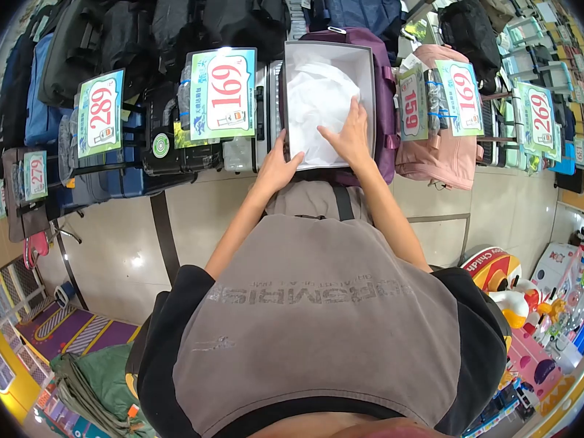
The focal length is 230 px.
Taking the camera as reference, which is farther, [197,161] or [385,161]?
[197,161]

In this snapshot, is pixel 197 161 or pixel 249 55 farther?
pixel 197 161

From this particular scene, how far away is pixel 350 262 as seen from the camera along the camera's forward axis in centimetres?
27.4

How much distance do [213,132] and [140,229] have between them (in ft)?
5.468

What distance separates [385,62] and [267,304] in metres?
0.647

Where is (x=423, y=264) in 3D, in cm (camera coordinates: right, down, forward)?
(24.9, 8.6, 36.9)

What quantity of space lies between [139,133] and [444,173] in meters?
1.152

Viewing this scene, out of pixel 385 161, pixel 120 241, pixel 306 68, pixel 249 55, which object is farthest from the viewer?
pixel 120 241

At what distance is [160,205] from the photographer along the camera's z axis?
1.543 m

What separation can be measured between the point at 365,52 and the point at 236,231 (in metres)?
0.535

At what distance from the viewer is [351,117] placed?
1.448 ft

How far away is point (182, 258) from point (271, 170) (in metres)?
1.542

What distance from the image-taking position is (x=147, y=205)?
1.539 metres

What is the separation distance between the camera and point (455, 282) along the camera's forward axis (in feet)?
0.851

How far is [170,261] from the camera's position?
1.679 meters

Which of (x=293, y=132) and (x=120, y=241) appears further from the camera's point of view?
(x=120, y=241)

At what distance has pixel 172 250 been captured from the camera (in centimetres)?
163.8

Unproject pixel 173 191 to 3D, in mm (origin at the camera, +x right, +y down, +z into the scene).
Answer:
(-882, -202, 1509)

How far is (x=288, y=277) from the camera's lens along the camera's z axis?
0.256m

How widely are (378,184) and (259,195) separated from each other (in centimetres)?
23.6

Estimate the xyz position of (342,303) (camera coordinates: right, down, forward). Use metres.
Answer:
(0.052, 0.087, 0.217)

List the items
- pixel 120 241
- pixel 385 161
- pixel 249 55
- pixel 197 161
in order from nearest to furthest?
pixel 249 55, pixel 385 161, pixel 197 161, pixel 120 241

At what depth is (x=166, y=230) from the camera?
1604 millimetres
